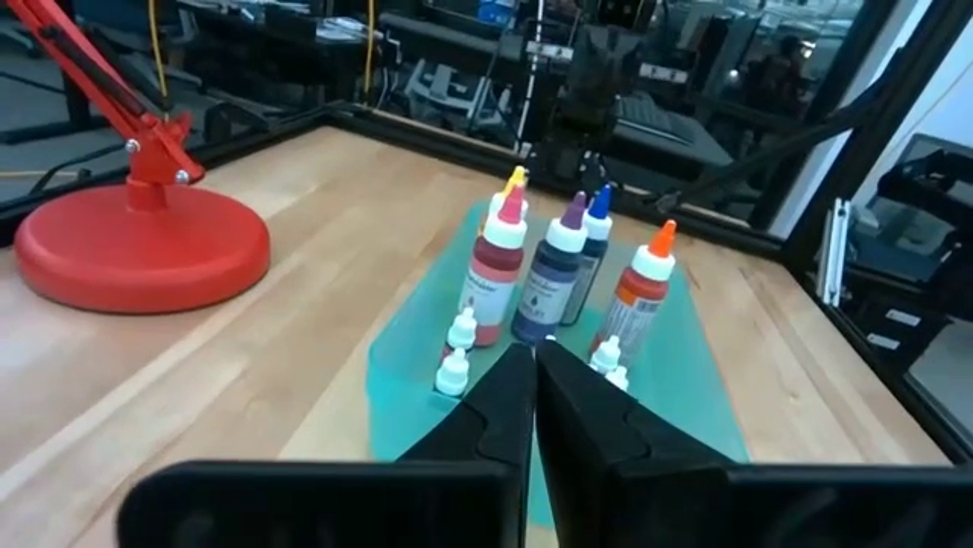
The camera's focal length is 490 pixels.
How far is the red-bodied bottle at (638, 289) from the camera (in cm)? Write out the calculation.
Physical size: about 3.3 cm
Edges: (618, 281), (662, 299)
Apparent size = sqrt((662 - 618)^2 + (299 - 281)^2) = 48 px
Depth = focal length * physical size / apparent size = 490 * 3.3 / 48 = 33.7 cm
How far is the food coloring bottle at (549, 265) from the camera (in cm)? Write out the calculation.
Physical size: about 3.4 cm
Edges: (532, 260), (577, 275)
Apparent size = sqrt((577 - 532)^2 + (275 - 260)^2) = 47 px
Depth = focal length * physical size / apparent size = 490 * 3.4 / 47 = 35.4 cm
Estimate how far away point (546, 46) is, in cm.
54.3
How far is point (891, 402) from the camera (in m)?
0.453
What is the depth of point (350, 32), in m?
2.203
